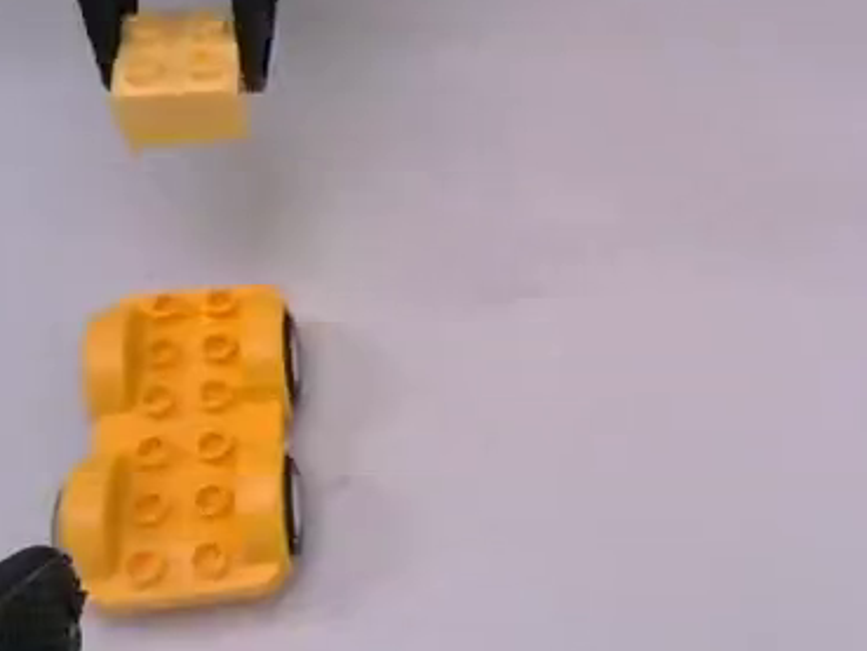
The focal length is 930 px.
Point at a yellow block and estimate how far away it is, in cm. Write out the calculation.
Pixel: (177, 511)
Edges: (93, 450), (288, 447)
Apparent span = √((288 - 93)² + (450 - 447)²) = 195 px
Actual span ≈ 5.3 cm
Depth = focal length · actual span / apparent span = 930 · 5.3 / 195 = 25.3 cm
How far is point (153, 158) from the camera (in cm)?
34.7
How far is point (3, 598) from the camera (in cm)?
8.2
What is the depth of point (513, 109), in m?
0.38
